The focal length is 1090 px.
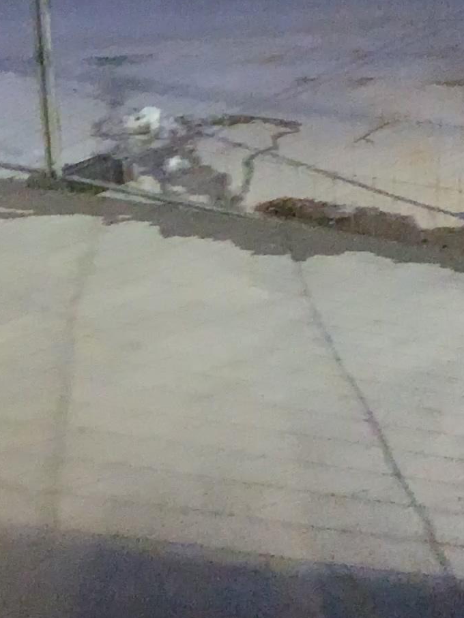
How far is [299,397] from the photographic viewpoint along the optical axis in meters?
3.39

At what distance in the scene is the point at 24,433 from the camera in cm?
325

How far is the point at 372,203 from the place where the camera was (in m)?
4.89

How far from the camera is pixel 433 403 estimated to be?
329cm

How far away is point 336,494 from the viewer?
9.29 ft

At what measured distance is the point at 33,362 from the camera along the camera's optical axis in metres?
3.76

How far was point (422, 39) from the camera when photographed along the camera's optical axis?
457 centimetres

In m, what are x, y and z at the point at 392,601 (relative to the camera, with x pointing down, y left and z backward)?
(0.62, -0.34, -2.38)

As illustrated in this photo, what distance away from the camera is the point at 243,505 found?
280cm

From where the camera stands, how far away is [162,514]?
2.77m
